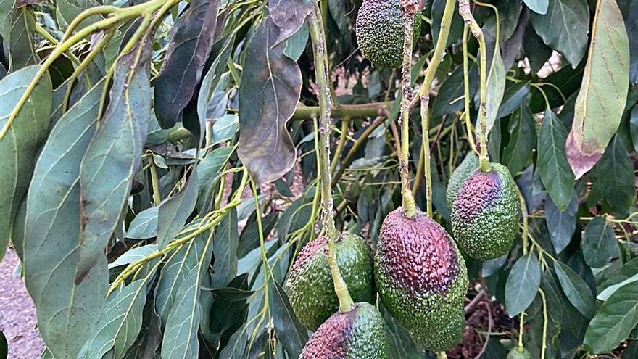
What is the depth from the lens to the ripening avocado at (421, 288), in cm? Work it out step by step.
Edge pixels: (421, 211), (421, 347)
Real size across the view ≈ 13.3 cm
Size in pixels = 347 - 211 = 136 px
Focal length ≈ 600 px
Depth = focal length · real size / size in pixels = 600 · 13.3 / 136 = 58.7 cm
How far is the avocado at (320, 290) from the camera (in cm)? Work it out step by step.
Edge pixels: (287, 298), (372, 257)
Real size across the view ≈ 9.6 cm
Size in pixels = √((372 - 287)² + (298 - 257)²) = 94 px
Depth = focal length · real size / size in pixels = 600 · 9.6 / 94 = 61.3 cm
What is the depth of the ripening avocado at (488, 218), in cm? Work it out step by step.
Edge pixels: (490, 163), (490, 259)
Real size across the view ≈ 12.1 cm
Size in pixels = 259 - 163 = 96 px
Depth = focal length · real size / size in pixels = 600 · 12.1 / 96 = 75.6 cm
